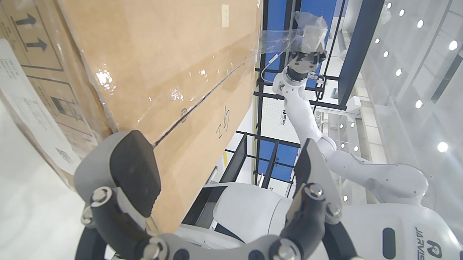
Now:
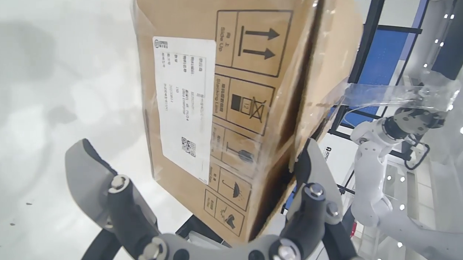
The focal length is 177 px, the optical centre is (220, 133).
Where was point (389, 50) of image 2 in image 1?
[323, 8]
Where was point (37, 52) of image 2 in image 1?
out of view
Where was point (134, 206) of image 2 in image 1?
on the gripper
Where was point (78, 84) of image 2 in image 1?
out of view
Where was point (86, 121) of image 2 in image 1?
out of view
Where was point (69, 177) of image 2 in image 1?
out of view
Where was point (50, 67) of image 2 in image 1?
out of view
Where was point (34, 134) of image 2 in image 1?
out of view
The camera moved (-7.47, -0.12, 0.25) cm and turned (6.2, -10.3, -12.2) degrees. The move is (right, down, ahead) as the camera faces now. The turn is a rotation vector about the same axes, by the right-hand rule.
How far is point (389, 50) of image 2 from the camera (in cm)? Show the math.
Match in image 1: (323, 8)
Lens distortion: too large to triangulate
Depth: about 201.5 cm
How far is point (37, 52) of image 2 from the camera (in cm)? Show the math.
Match in image 1: out of view, so can't triangulate
Depth: about 11.7 cm
